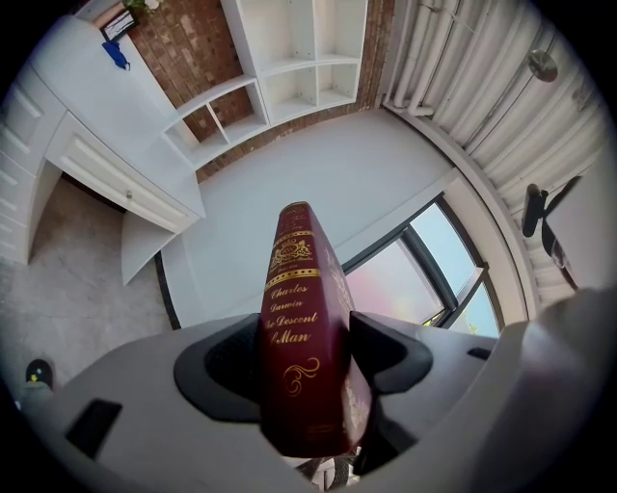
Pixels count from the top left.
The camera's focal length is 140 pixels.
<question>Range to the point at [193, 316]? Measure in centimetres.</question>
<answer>72.5</answer>
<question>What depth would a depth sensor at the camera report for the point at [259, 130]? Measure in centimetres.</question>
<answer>65.5</answer>
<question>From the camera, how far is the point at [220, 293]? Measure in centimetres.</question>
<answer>76.6</answer>
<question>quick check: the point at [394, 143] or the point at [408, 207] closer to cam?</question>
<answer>point at [408, 207]</answer>
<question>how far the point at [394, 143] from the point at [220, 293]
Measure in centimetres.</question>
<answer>176.4</answer>
